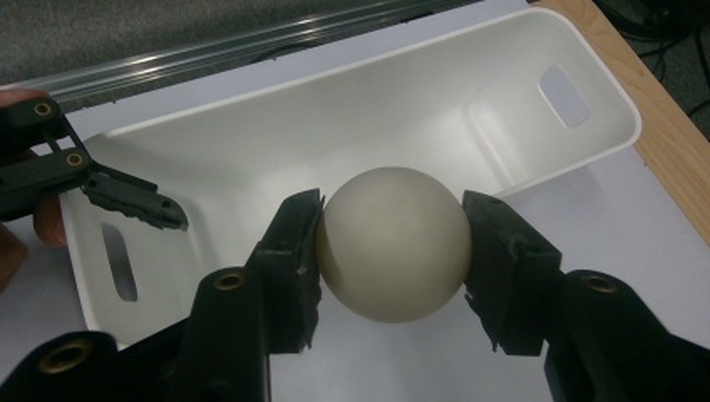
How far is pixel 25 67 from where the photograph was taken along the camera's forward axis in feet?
3.435

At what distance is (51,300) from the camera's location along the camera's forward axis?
0.753 ft

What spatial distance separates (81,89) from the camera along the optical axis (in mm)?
1049

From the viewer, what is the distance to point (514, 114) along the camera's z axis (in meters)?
0.270

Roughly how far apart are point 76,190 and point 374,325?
177mm

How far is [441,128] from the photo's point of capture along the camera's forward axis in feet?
0.945

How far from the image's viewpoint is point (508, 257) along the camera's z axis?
7.3 centimetres

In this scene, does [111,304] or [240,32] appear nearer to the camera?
[111,304]

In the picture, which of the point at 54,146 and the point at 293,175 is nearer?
the point at 54,146

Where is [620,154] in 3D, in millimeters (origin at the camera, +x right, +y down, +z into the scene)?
(218, -37, 296)

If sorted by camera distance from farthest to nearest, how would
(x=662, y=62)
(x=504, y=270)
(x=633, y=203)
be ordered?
(x=662, y=62)
(x=633, y=203)
(x=504, y=270)

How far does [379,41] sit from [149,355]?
311mm

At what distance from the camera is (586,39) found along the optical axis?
0.366 metres

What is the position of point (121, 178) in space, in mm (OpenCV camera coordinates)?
(-96, -9, 149)

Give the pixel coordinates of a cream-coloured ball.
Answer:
(391,243)

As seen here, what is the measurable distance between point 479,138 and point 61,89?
4.057ft

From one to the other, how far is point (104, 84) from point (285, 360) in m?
1.172

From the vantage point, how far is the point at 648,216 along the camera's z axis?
28.1 centimetres
